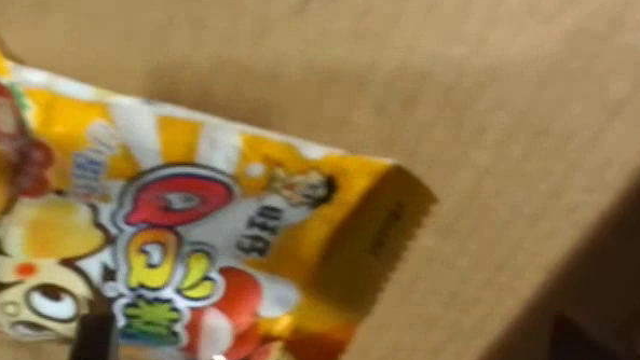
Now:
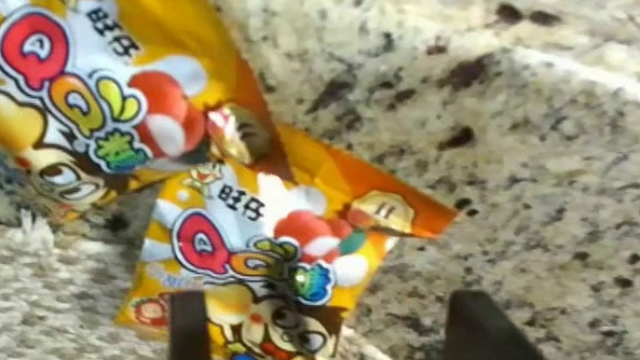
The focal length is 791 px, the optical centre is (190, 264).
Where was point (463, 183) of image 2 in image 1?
out of view
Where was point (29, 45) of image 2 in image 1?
moved
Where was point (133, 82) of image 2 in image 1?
moved
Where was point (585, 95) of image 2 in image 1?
out of view
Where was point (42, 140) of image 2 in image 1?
moved
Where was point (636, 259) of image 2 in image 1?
out of view
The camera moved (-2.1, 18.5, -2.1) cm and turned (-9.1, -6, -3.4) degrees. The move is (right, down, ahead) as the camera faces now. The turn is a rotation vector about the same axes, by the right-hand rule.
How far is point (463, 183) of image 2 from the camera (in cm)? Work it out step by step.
Same point in image 1: out of view, so can't triangulate
Depth ≈ 26.5 cm
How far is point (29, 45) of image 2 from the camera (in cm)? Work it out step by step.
Same point in image 1: it moved, so can't triangulate
Depth ≈ 21.4 cm
